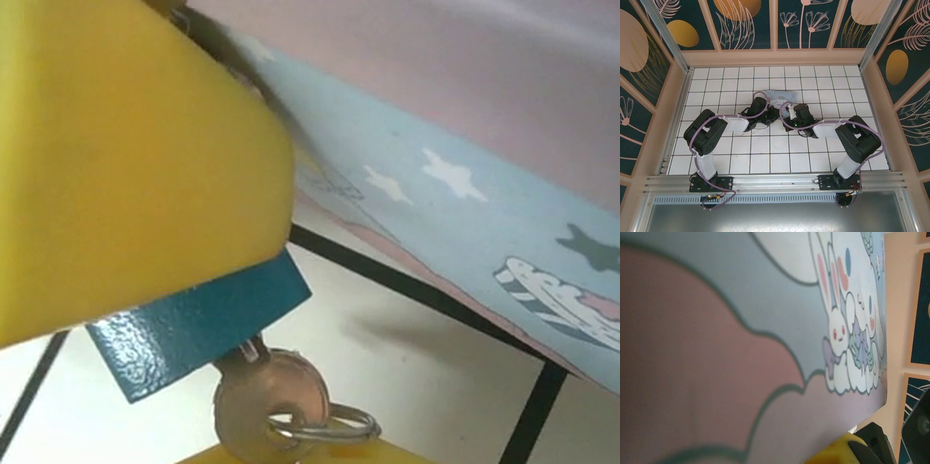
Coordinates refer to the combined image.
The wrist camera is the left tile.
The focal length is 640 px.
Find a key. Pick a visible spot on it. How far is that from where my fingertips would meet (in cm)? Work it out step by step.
Where the fingertips would meet: at (296, 456), depth: about 9.3 cm
Key: at (268, 411), depth: about 8.0 cm
Forward = object depth - fingertip depth = 8.0 - 9.3 = -1.3 cm
Right of the fingertips: about -0.4 cm
Down from the fingertips: about -1.0 cm
Straight-line distance = sqrt(forward^2 + right^2 + down^2) = sqrt((-1.3)^2 + (-0.4)^2 + (-1.0)^2) = 1.7 cm
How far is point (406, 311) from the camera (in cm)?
12.2
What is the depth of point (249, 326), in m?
0.080
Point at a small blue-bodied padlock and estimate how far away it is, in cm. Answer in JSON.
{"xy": [194, 326], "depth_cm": 7.7}
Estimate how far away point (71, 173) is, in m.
0.050
